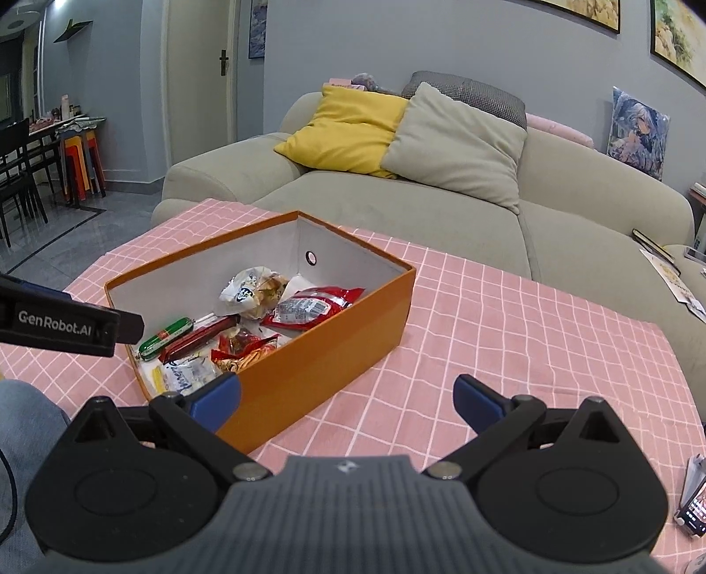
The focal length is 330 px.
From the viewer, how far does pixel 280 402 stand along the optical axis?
0.938 feet

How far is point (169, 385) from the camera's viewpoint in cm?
32.4

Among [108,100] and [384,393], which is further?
[108,100]

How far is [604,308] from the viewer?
0.524 metres

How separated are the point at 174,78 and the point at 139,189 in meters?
0.877

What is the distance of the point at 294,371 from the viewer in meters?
0.280

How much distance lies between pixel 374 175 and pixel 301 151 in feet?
0.857

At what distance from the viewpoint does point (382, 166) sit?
3.173 ft

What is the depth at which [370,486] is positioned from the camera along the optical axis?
0.052 meters

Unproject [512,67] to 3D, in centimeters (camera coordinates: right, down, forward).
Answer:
(68.4, -96.8, 101.1)

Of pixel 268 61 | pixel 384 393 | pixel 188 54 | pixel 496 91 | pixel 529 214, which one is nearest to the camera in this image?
pixel 384 393

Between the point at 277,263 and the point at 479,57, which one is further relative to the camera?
the point at 479,57

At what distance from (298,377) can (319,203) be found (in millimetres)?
614

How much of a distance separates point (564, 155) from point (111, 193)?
2.943 m

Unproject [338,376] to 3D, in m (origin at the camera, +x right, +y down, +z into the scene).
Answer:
(-0.011, 0.082, 0.344)

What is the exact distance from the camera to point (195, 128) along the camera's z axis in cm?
222.5

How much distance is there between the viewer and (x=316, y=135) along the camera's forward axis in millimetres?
1027
